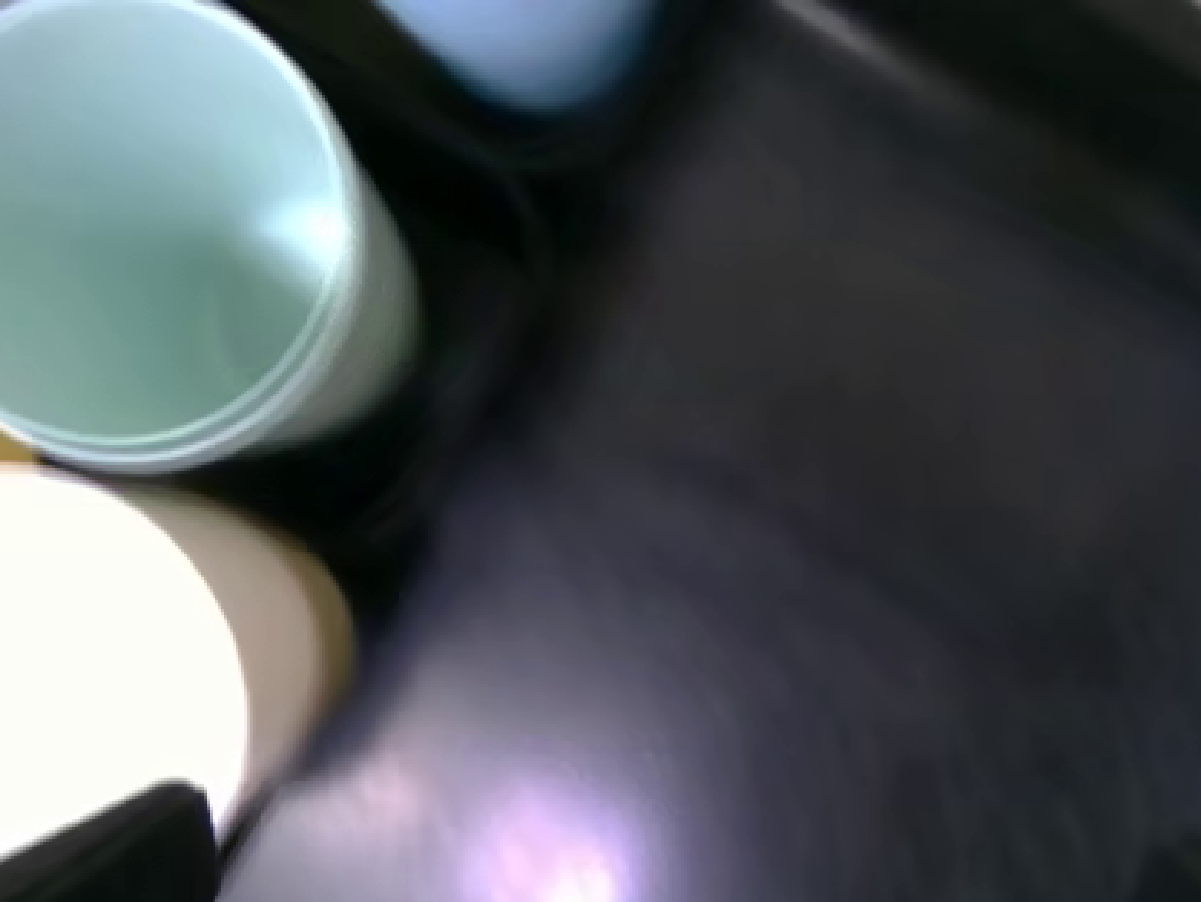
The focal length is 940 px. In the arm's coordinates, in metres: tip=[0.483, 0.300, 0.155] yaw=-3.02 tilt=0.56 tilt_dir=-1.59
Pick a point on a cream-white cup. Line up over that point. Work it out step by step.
Cream-white cup: at (15, 676)
Going straight down, the gripper lands at: (672, 612)
Gap right in the picture: about -0.102 m
Gap up in the picture: about 0.004 m
Picture right, in the arm's axes = (cos(yaw), sin(yaw)) = (cos(-3.02), sin(-3.02)) = (-0.993, -0.121)
Picture up, in the arm's axes = (-sin(yaw), cos(yaw)) = (0.121, -0.993)
Move = gap right * picture right + gap up * picture up = -0.102 * (-0.993, -0.121) + 0.004 * (0.121, -0.993) = (0.102, 0.008) m
Goal = tip + move = (0.483, 0.300) + (0.102, 0.008) = (0.585, 0.308) m
Distance to move = sqrt(0.102^2 + 0.008^2) = 0.102 m
Lined up before the move (within 0.02 m)? 0.102 >= 0.02, so no
